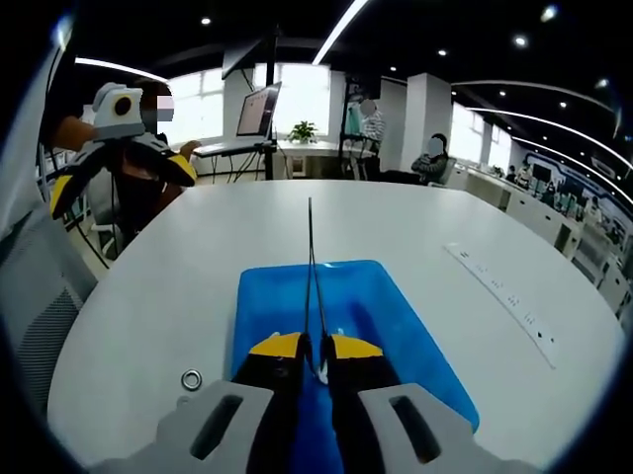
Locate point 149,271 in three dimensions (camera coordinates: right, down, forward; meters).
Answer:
(-0.232, 0.041, 0.218)

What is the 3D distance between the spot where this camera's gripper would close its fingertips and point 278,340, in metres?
0.040

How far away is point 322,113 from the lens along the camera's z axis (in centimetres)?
365.3

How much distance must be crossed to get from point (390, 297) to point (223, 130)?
14.933ft

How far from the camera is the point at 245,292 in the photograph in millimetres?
148

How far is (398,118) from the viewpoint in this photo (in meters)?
3.764

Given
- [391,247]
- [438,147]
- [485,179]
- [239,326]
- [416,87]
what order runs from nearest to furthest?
[239,326] < [391,247] < [438,147] < [485,179] < [416,87]

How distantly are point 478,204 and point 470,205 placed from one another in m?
0.092

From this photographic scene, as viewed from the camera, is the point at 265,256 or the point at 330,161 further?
the point at 330,161

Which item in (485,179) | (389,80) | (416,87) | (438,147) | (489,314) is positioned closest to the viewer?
(489,314)

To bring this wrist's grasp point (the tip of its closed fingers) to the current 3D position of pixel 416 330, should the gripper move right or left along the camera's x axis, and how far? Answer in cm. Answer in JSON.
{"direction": "right", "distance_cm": 6.3}

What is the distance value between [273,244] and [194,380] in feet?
0.711

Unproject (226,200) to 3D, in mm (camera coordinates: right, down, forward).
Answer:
(-221, -97, 465)

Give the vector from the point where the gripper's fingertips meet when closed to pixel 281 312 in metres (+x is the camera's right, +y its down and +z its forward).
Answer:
(-0.037, 0.003, 0.054)

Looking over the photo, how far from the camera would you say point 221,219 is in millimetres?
370

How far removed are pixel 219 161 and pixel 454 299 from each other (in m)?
4.637

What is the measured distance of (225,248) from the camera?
284mm

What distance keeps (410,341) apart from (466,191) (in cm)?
302.9

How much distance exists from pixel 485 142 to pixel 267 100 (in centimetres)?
613.6

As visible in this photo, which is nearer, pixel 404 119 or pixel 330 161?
pixel 330 161

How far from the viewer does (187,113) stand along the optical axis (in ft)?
10.268

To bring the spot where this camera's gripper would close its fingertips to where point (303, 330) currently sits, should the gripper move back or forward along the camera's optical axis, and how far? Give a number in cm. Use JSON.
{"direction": "forward", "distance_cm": 4.7}

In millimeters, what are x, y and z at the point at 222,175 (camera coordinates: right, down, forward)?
(-2010, -1389, 3918)

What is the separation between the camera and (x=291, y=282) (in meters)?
0.173

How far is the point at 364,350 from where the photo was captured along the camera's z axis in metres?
0.087

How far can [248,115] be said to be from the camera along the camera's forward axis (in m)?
0.763

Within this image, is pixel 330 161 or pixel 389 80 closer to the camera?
pixel 330 161
